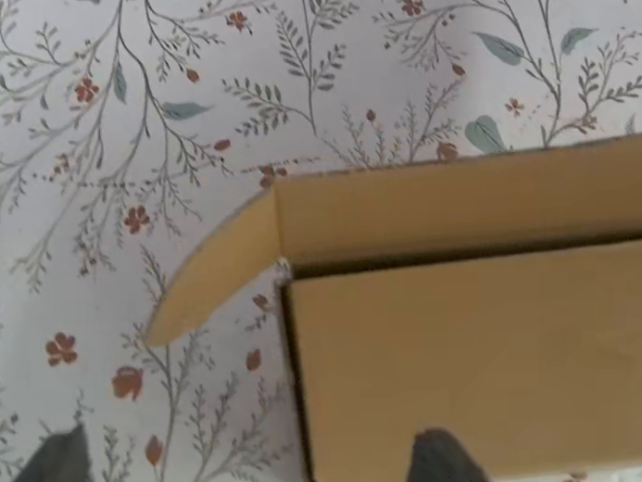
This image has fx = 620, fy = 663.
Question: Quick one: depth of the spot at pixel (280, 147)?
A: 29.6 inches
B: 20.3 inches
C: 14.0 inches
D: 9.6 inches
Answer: C

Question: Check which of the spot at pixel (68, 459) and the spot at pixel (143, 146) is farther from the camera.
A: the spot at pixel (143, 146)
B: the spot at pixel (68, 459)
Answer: A

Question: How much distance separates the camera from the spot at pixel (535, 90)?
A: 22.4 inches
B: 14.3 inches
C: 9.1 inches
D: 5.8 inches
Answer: B

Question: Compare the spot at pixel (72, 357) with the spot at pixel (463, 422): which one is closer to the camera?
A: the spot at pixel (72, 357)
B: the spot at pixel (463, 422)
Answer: B

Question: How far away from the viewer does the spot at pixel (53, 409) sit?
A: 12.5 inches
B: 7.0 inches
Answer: A

